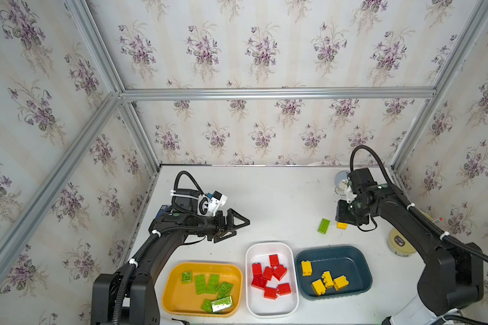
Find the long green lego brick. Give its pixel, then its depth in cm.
(200, 279), 86.6 cm
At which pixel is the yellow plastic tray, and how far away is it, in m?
(180, 298), 0.833 m
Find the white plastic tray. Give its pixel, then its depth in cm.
(272, 267), 89.9 cm
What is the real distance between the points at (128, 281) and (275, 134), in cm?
90.1
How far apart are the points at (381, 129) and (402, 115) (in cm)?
9.6
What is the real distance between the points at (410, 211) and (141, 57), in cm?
101.6
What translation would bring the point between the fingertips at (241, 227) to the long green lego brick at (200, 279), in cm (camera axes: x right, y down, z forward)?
-14.5, 18.7, 5.0
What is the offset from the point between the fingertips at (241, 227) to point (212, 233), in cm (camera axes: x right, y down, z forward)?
-7.9, 0.9, -7.3
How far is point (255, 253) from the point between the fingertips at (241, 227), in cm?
13.8
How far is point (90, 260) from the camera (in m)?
0.824
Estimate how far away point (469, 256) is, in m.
0.448
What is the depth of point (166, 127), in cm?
114.6
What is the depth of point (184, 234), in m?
0.621
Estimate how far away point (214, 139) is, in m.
1.193
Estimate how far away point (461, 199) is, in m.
0.897
